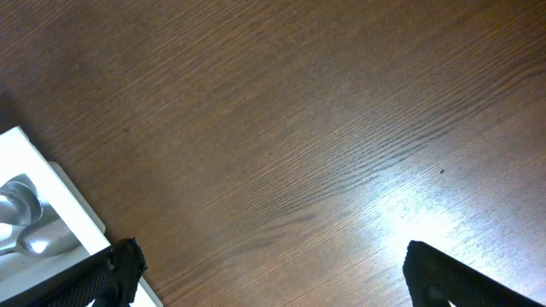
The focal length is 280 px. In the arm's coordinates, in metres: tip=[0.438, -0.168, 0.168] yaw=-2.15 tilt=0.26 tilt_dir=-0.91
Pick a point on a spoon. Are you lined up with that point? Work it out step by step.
Spoon: at (21, 210)
Spot straight below the gripper: (255, 156)
Offset right in the picture ≈ -0.206 m
Offset up in the picture ≈ -0.044 m
Picture right, in the arm's axes = (cos(yaw), sin(yaw)) = (cos(-2.15), sin(-2.15)) = (-0.547, -0.837)
Picture up, in the arm's axes = (-sin(yaw), cos(yaw)) = (0.837, -0.547)
Move = offset right × picture right + offset up × picture up = -0.206 × (-0.547, -0.837) + (-0.044) × (0.837, -0.547) = (0.076, 0.196) m
Goal = tip + move = (0.438, -0.168) + (0.076, 0.196) = (0.514, 0.028) m
Length of the move = √(0.076² + 0.196²) = 0.210 m
Lined up (within 0.02 m)? 0.210 ≥ 0.02, so no
